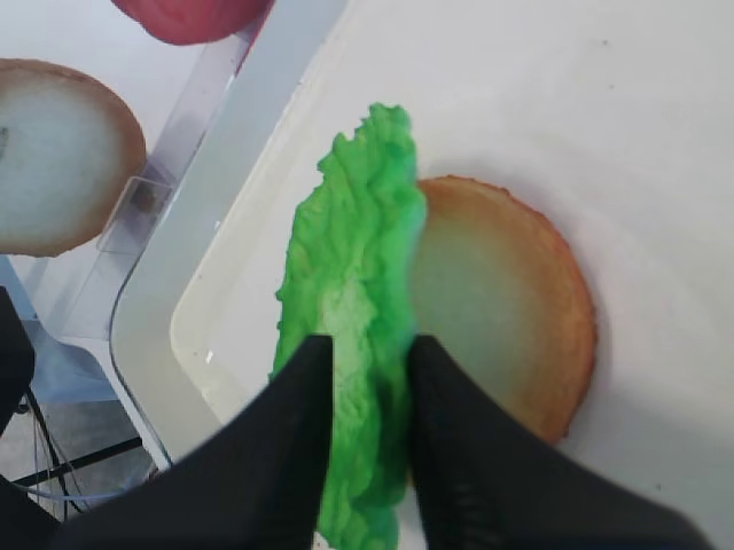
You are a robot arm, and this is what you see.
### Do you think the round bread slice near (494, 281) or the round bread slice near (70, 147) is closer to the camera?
It looks like the round bread slice near (494, 281) is nearer.

